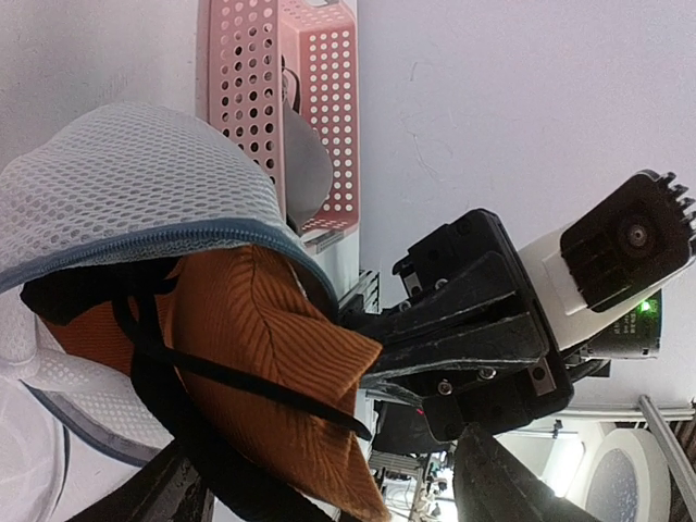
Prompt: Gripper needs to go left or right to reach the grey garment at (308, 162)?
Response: Left, that's it.

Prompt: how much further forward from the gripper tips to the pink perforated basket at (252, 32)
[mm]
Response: 270mm in the pointing direction.

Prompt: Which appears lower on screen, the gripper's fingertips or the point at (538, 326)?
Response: In the camera image, the gripper's fingertips appear lower than the point at (538, 326).

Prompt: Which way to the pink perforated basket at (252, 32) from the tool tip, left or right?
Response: The answer is left.

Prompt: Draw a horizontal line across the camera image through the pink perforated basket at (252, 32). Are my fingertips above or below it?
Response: The fingertips appear below the pink perforated basket at (252, 32) in the camera image.

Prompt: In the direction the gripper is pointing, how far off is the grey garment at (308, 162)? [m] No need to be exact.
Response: Approximately 0.31m.

